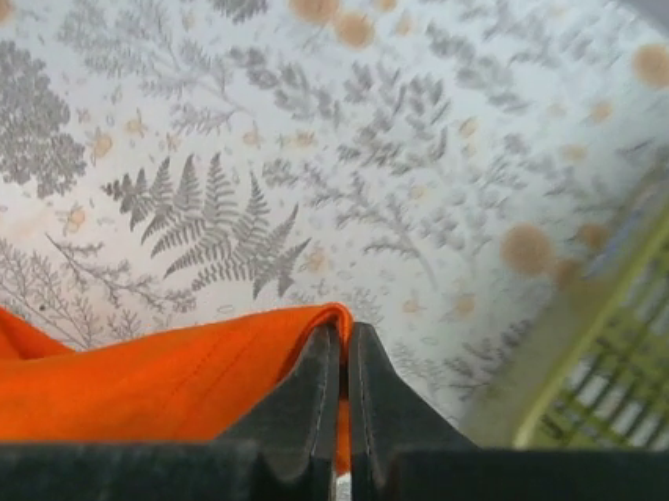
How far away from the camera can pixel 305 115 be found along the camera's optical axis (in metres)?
0.48

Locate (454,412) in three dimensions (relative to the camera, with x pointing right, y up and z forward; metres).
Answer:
(0.089, -0.119, 0.451)

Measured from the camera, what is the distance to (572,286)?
0.42 m

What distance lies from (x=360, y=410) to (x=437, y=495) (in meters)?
0.06

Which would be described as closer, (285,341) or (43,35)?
(285,341)

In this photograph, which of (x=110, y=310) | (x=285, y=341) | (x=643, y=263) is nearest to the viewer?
(x=285, y=341)

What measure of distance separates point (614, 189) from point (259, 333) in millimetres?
417

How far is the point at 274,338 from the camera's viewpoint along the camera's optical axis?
0.16 metres

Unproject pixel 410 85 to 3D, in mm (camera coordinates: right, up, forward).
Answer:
(61, 132, 495)

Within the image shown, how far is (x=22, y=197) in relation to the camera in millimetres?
457

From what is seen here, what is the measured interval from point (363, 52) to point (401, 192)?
0.391 feet

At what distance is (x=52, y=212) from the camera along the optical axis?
45.6cm

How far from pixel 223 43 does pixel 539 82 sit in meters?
0.26

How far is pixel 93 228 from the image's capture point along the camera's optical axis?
45.7 centimetres

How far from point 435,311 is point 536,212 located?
11.4 cm

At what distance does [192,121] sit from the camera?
47.7 cm

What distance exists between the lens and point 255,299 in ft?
1.50

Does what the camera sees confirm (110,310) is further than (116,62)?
No

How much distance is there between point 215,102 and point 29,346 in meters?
0.22

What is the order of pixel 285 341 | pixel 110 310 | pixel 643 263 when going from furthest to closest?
pixel 110 310, pixel 643 263, pixel 285 341

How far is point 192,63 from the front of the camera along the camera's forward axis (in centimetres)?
48.5

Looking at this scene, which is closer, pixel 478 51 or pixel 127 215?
pixel 127 215

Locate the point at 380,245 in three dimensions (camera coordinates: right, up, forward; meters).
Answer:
(0.035, 0.003, 0.470)
